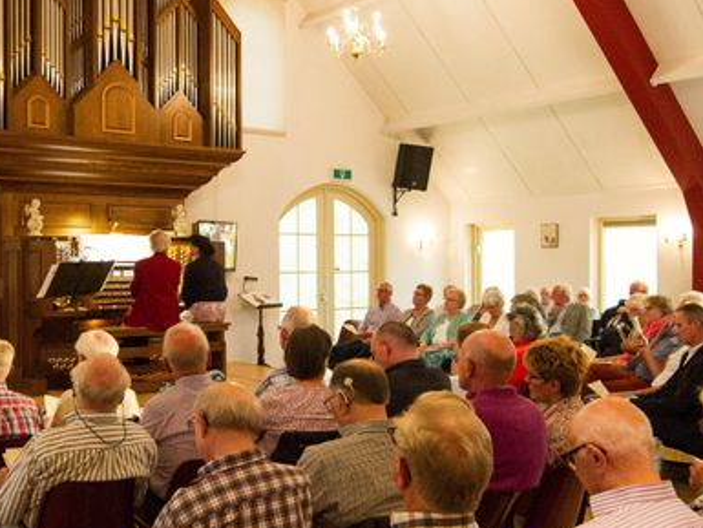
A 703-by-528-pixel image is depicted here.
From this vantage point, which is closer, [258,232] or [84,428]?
[84,428]

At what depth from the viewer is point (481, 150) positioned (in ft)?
39.4

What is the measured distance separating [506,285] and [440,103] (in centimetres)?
281

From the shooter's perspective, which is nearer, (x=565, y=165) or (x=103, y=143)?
(x=103, y=143)

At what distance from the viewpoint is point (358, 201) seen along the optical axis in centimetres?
1212

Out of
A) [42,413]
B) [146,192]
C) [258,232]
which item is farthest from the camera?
[258,232]

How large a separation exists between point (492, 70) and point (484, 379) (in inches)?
304

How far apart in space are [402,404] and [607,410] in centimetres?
186

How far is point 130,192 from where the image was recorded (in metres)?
8.88

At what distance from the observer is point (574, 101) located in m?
10.5

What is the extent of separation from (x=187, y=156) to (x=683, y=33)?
5.17m

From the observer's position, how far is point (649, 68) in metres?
9.49

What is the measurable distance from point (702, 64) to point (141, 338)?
624 centimetres

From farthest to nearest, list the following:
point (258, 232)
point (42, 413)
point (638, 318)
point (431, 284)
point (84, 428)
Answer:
point (431, 284) → point (258, 232) → point (638, 318) → point (42, 413) → point (84, 428)

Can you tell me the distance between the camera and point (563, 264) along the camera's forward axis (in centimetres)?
1168

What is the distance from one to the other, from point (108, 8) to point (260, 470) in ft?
23.0

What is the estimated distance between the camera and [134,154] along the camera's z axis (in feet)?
27.8

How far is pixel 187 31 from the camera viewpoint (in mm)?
9023

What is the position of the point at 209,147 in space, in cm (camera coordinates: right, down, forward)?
(-156, -126, 905)

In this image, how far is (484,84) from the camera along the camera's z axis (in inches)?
429

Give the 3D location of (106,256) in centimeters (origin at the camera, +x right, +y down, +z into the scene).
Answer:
(-260, -8, 874)

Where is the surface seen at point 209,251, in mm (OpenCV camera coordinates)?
(-1356, -122, 7860)

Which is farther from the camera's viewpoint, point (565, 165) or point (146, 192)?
point (565, 165)
